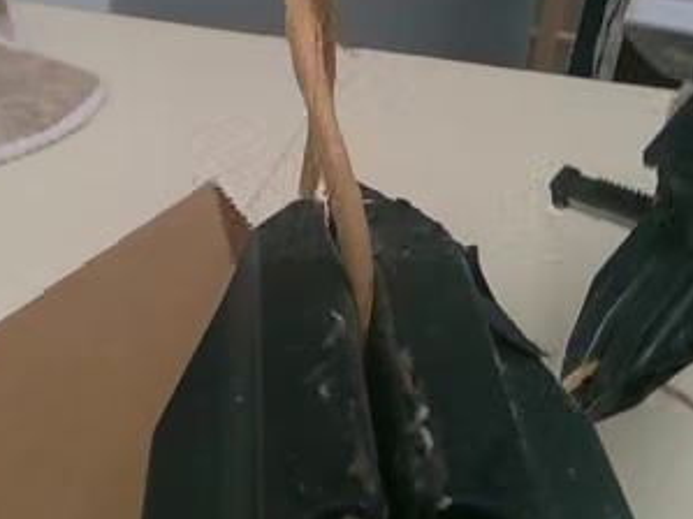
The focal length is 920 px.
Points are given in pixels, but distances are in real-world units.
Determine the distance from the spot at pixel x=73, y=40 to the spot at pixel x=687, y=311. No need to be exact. 58 centimeters
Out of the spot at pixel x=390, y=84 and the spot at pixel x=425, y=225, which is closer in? the spot at pixel x=425, y=225
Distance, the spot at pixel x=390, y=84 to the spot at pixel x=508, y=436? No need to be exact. 62 centimeters
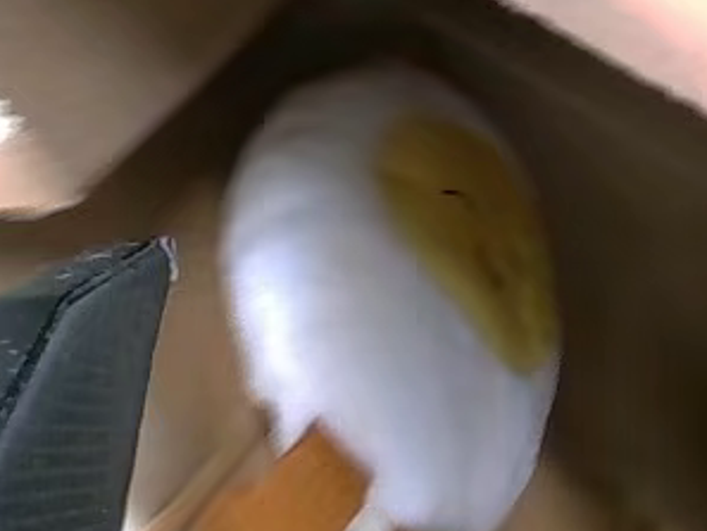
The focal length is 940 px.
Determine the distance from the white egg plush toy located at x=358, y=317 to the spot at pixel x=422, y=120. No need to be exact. 4 centimeters
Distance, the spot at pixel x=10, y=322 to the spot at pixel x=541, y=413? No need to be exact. 10 centimeters
